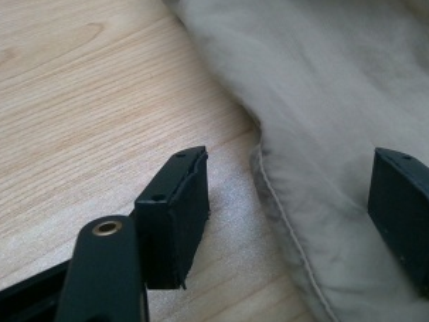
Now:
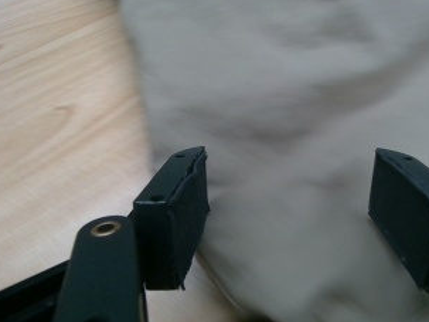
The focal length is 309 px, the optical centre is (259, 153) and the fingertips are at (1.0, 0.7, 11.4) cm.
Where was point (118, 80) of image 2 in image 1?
[147, 6]
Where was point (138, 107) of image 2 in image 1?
[163, 27]
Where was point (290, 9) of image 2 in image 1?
out of view
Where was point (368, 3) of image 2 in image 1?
out of view
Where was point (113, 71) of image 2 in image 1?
out of view
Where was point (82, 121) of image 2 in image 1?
[112, 35]
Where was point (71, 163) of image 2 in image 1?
[100, 65]
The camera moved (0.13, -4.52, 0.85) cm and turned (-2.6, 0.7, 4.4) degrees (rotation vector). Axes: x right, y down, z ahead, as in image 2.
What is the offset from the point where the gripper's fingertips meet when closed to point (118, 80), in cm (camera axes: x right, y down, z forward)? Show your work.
Match in image 1: (147, 6)
Lens distortion: small
Without the rotation = (147, 6) rotated by (2.6, -0.7, -4.4) degrees = (128, -3)
Disparity in y = -3 - 80 = -83 px
Pixels from centre = -3 - 153 = -156 px
Depth = (focal length · move down - pixels from centre · move ahead) / disparity = (309 · (-4.52) - (-156) · 0.85) / (-83) = (-1396.68 - (-132.6)) / (-83) = -1264.08 / (-83) = 15.2 cm
Right of the camera = (x - centre x) · depth / focal length = (118 - 259) · 15.2 / 309 = -6.9 cm
Down from the camera = (y - centre y) · depth / focal length = (80 - 153) · 15.2 / 309 = -3.6 cm
Offset = (right, down, depth) - fingertips = (-6.9, -3.6, 15.2) - (1.0, 0.7, 11.4) = (-7.9, -4.3, 3.8) cm
Is that point where the fingertips would close? no
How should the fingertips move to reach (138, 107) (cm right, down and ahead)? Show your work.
Match in image 1: (163, 27)
Lens distortion: small
Without the rotation = (163, 27) rotated by (2.6, -0.7, -4.4) degrees = (147, 18)
Disparity in y = 18 - 107 = -89 px
Pixels from centre = 18 - 153 = -135 px
Depth = (focal length · move down - pixels from centre · move ahead) / disparity = (309 · (-4.52) - (-135) · 0.85) / (-89) = (-1396.68 - (-114.75)) / (-89) = -1281.93 / (-89) = 14.4 cm
Right of the camera = (x - centre x) · depth / focal length = (138 - 259) · 14.4 / 309 = -5.6 cm
Down from the camera = (y - centre y) · depth / focal length = (107 - 153) · 14.4 / 309 = -2.1 cm
Offset = (right, down, depth) - fingertips = (-5.6, -2.1, 14.4) - (1.0, 0.7, 11.4) = (-6.6, -2.8, 3.0) cm
Is that point where the fingertips would close? no
